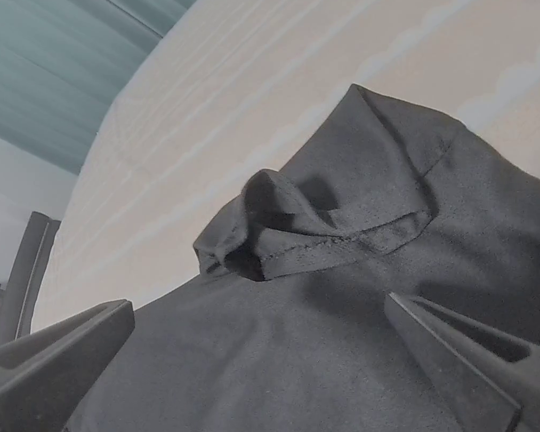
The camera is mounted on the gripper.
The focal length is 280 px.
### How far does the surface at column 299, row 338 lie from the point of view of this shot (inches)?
5.7

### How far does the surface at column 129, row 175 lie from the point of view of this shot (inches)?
18.2

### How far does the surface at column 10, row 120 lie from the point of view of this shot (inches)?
58.5

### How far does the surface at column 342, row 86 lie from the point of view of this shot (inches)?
7.2

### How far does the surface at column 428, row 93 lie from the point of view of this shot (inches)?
5.4

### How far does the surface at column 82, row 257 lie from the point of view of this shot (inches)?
20.2

